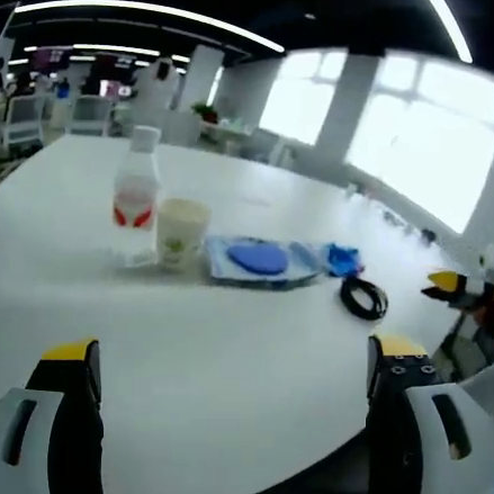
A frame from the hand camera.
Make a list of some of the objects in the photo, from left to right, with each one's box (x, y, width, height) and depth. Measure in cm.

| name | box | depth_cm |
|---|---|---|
| white office chair | [66, 96, 47, 39] | 197.1 |
| clear plastic bottle | [113, 126, 48, 104] | 24.4 |
| paper cup | [156, 198, 54, 73] | 27.9 |
| white office chair | [162, 111, 39, 36] | 133.4 |
| green potted plant | [191, 102, 27, 22] | 333.5 |
| blue wipes package | [205, 235, 119, 54] | 36.8 |
| white office chair | [267, 137, 28, 33] | 306.9 |
| black cable coil | [340, 277, 48, 44] | 40.2 |

